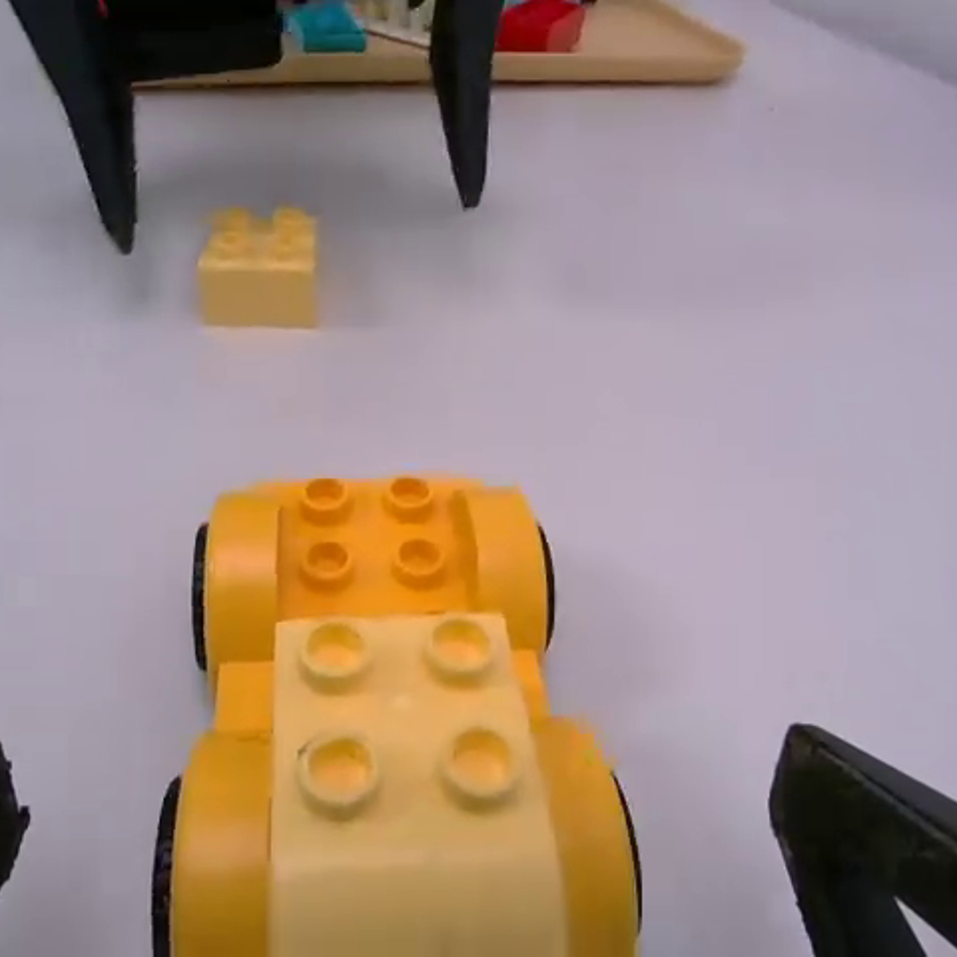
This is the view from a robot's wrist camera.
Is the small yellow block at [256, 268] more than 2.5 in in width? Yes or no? No.
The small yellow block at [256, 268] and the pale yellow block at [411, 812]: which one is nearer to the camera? pale yellow block
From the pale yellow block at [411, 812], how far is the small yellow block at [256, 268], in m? 0.168
